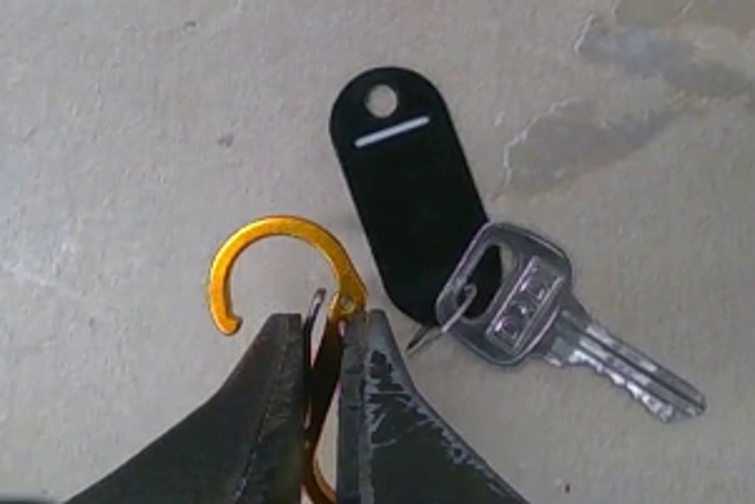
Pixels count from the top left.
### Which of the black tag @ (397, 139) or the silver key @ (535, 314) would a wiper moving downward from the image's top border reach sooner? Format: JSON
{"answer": "the black tag"}

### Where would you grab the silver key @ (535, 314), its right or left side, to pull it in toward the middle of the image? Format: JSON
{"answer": "left"}

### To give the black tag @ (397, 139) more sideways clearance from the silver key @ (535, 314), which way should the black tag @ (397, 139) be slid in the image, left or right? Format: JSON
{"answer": "left"}

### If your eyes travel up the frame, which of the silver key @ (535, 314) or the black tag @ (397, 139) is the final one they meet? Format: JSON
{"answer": "the black tag"}

